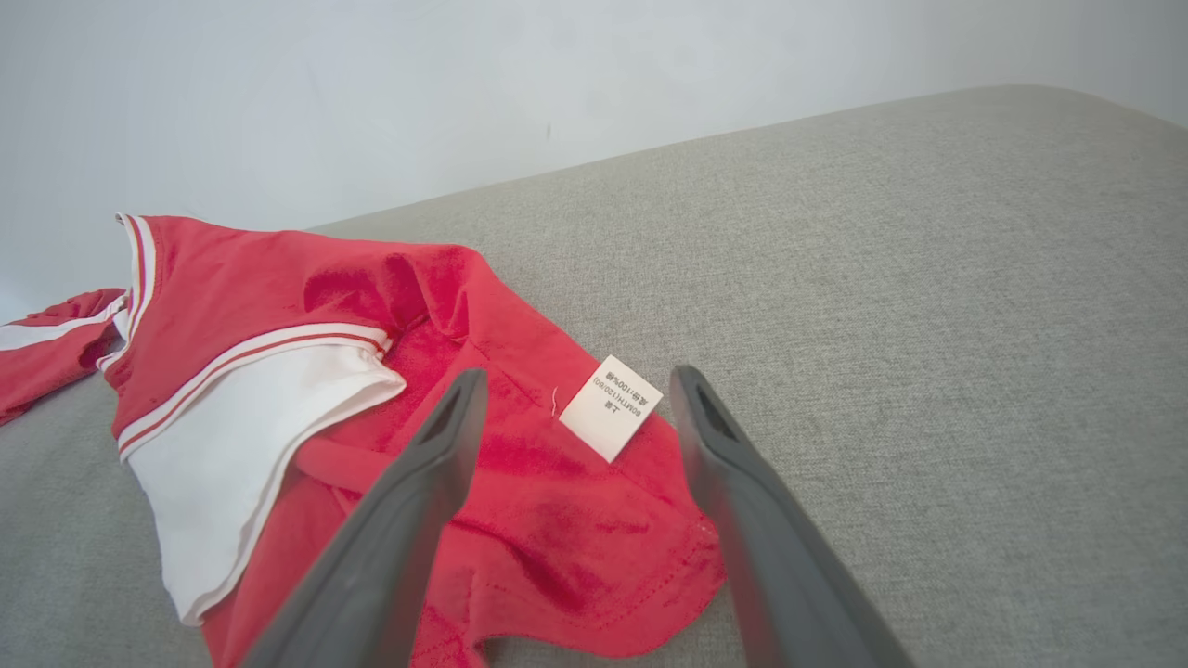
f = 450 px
Prompt: The gripper's maximum opening is 5 cm. Is the white label at <616, 400> too wide to go between the fingers?
Response: No.

Prompt: Direction in the image for moving the white label at <616, 400> to the garment at <579, 564>? Answer up or down.
Response: down

